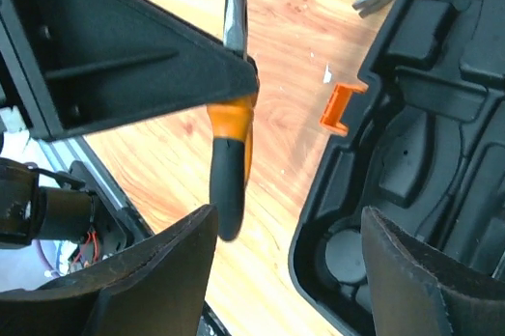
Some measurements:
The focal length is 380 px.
Query: find the forward offset of the pliers at <231, 116> from the fingertips along the gripper's axis
Options: 4.5 centimeters | 12.9 centimeters | 7.6 centimeters | 2.7 centimeters
Result: 4.5 centimeters
Query: What depth would a depth sensor at the camera report for the black case at <496, 31>?
Options: 57.0 centimeters | 20.6 centimeters | 34.3 centimeters
Result: 20.6 centimeters
Query: left or right to line up w/ the black case at <496, 31>?
Options: left | right
Result: right
Query: how far left-right is the pliers at <231, 116> relative to the hand
Options: left: 2.6 centimeters | right: 2.6 centimeters
Result: left: 2.6 centimeters
